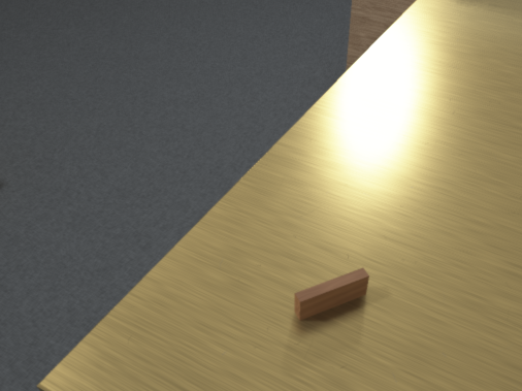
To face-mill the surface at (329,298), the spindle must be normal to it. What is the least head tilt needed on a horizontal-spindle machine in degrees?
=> 0
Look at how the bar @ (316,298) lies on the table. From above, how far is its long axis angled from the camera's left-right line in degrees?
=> 23
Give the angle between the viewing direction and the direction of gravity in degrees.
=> 49
